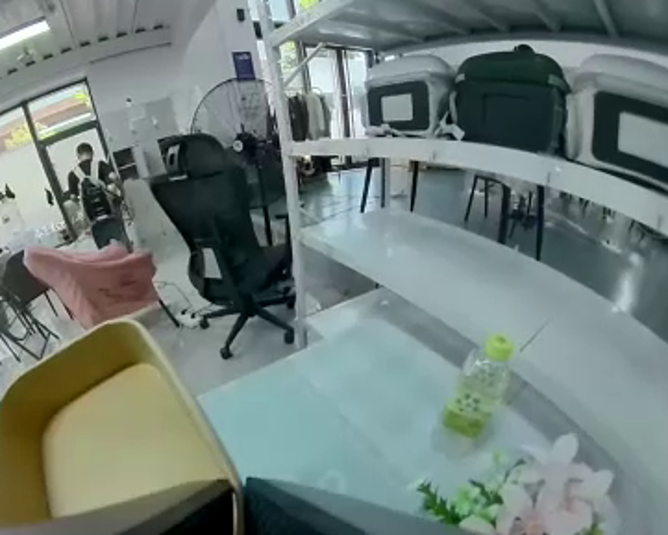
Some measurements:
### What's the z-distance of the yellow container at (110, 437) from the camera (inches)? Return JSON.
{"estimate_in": 4}

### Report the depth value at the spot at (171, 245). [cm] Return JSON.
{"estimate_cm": 328}

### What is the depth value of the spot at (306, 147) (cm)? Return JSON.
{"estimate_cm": 105}

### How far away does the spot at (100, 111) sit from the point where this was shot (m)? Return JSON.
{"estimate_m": 2.73}

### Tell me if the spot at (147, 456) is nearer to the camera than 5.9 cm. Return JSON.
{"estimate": false}

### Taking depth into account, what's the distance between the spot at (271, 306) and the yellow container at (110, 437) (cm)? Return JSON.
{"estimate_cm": 175}

